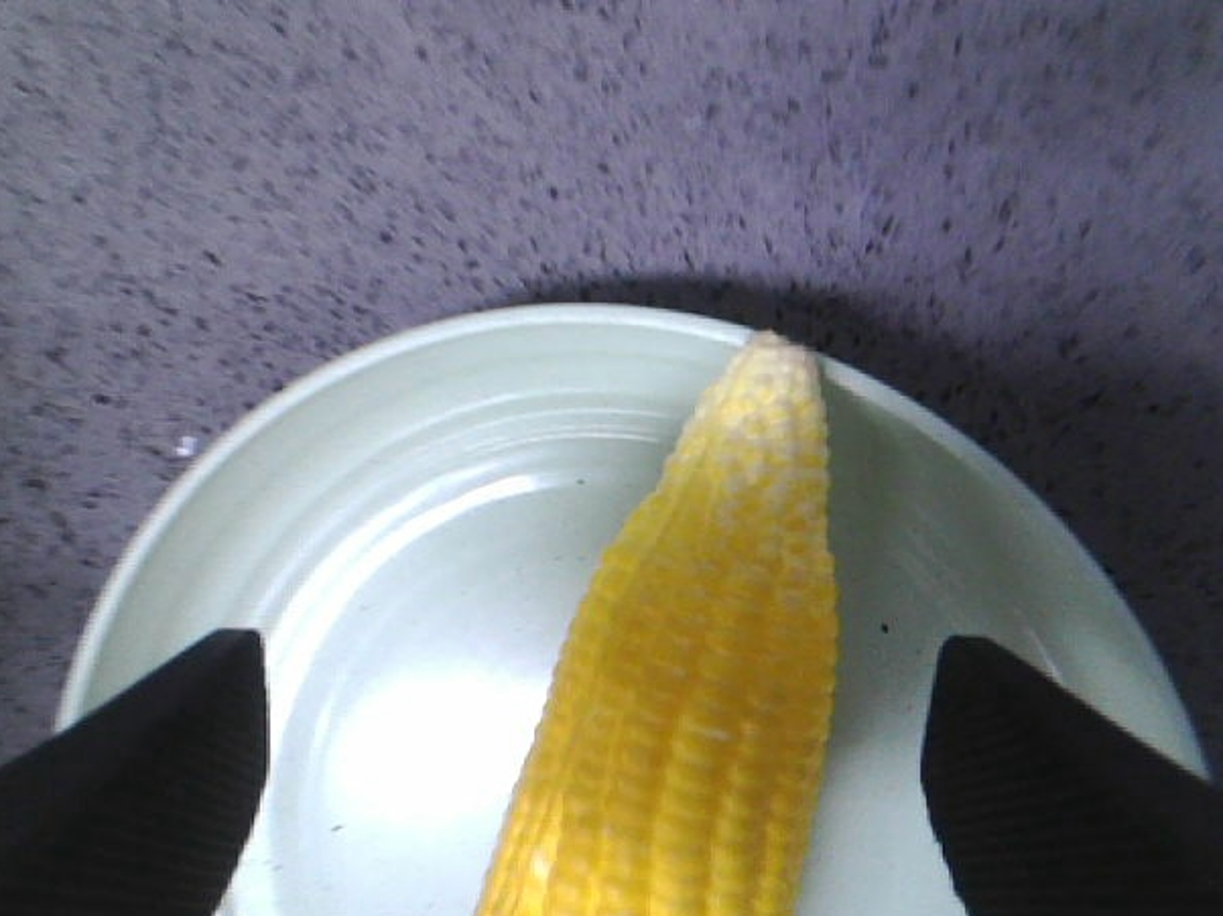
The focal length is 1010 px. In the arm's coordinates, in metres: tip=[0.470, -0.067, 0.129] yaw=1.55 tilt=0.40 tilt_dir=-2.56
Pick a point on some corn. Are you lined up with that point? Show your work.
Corn: pixel (655, 837)
Where the gripper would land: (648, 665)
Gap right in the image ≈ 0.001 m
Gap up in the image ≈ -0.022 m
Image right, in the arm's axes = (cos(yaw), sin(yaw)) = (cos(1.55), sin(1.55)) = (0.021, 1.000)
Image up, in the arm's axes = (-sin(yaw), cos(yaw)) = (-1.000, 0.021)
Move = gap right × image right + gap up × image up = 0.001 × (0.021, 1.000) + (-0.022) × (-1.000, 0.021) = (0.022, 0.001) m
New position = tip + move = (0.470, -0.067) + (0.022, 0.001) = (0.492, -0.066) m
Length of the move = √(0.022² + 0.001²) = 0.022 m
Lined up (within 0.02 m)? 0.022 ≥ 0.02, so no
